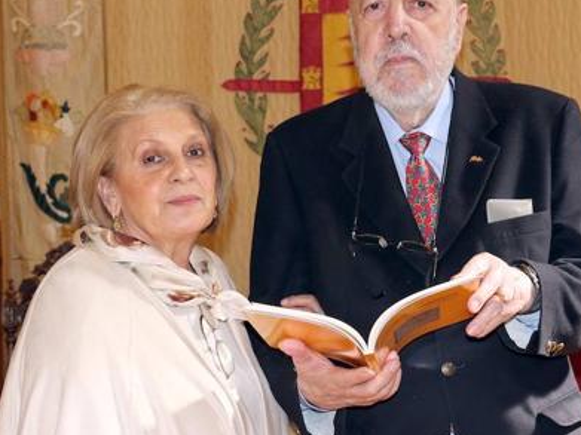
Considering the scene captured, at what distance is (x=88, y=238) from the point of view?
267cm

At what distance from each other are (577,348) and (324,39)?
339 centimetres

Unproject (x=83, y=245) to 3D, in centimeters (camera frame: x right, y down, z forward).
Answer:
(-41, 6, 265)

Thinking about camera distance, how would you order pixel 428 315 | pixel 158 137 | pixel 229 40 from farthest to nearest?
pixel 229 40, pixel 158 137, pixel 428 315

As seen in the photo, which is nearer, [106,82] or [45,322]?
[45,322]

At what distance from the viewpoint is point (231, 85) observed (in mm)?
5524

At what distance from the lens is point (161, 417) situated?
241cm

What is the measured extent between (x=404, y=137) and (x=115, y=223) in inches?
25.5

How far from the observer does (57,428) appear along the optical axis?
233 centimetres

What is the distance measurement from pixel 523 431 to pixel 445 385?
0.16m

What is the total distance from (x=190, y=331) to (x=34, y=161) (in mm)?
3182

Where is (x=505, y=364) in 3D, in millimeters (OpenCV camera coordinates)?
(382, 261, 2320)

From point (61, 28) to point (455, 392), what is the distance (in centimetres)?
365

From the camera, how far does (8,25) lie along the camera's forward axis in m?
5.59

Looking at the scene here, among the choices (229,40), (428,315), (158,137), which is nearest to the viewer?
(428,315)

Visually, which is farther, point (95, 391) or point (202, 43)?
point (202, 43)

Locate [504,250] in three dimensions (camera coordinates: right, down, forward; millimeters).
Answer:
(378, 58, 2312)

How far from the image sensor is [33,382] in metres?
2.36

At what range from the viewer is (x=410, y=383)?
2.32 metres

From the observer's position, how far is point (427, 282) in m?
2.32

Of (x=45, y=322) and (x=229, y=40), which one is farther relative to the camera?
(x=229, y=40)

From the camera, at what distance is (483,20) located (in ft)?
17.8

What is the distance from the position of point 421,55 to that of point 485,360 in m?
0.57
